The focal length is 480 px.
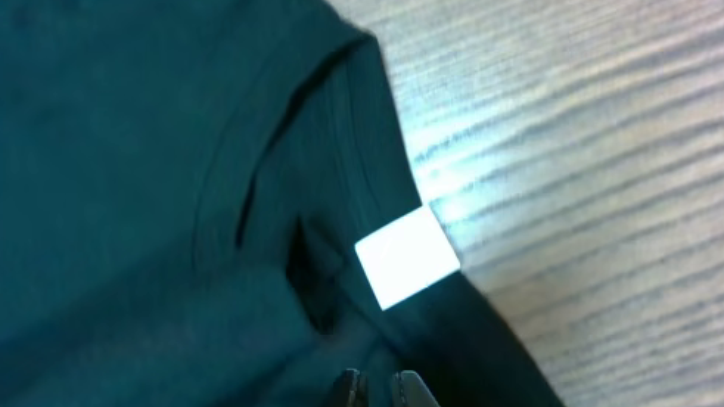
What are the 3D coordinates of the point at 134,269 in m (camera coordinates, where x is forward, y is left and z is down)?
(0.212, 0.100, 0.029)

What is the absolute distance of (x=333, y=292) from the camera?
193 mm

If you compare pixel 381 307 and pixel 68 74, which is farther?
pixel 68 74

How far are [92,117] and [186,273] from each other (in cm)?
8.7

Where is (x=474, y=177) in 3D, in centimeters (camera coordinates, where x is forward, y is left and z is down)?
(18.7, -4.4, -1.0)

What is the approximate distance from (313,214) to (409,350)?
0.066 m

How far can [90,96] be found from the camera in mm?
225

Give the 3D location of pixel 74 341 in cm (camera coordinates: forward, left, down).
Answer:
(21.2, 12.7, 6.1)

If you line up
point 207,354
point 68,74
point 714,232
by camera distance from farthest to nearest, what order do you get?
point 68,74
point 207,354
point 714,232

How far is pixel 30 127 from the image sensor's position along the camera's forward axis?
0.754 feet

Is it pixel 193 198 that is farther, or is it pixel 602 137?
pixel 193 198

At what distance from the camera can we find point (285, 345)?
19.2 cm

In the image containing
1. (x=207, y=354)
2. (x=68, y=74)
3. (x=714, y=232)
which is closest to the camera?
(x=714, y=232)

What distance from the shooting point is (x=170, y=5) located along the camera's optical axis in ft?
0.714

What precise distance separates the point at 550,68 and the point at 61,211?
22.2 cm

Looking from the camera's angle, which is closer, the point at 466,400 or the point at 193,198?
the point at 466,400

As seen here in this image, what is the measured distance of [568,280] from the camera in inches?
6.96

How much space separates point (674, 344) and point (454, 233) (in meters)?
0.089

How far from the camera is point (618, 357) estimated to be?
6.73 inches

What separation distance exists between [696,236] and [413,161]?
0.354 ft

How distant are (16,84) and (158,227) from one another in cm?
10.2

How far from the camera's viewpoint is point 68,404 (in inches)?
8.17

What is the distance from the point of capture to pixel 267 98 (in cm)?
20.6
